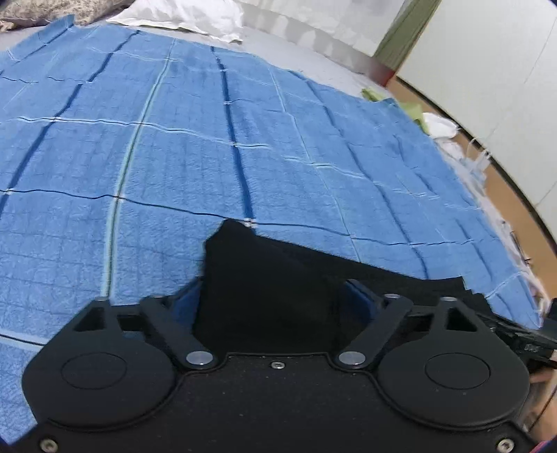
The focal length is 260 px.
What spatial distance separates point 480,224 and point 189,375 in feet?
2.212

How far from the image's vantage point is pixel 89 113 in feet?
0.691

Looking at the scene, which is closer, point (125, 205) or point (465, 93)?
point (125, 205)

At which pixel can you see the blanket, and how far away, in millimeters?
[173, 139], 238 millimeters

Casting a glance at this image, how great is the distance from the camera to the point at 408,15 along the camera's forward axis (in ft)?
3.773

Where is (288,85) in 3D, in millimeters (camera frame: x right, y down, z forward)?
(19, -267, 473)

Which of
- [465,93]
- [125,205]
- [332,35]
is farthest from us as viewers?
[332,35]

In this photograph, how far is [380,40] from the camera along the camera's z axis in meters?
1.323

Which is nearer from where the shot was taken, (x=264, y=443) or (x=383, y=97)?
(x=264, y=443)

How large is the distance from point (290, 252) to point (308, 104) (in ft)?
1.151

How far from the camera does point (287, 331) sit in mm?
141

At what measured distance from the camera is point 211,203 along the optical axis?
8.03 inches

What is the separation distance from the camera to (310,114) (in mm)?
421

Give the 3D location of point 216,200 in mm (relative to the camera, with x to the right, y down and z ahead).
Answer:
(-50, -16, 209)

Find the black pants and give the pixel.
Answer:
[278,278]

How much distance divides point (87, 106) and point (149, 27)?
60.2cm

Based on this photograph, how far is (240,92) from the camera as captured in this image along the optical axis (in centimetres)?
36.8

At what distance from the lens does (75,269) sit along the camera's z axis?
0.120 metres

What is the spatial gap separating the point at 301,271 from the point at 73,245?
0.156m
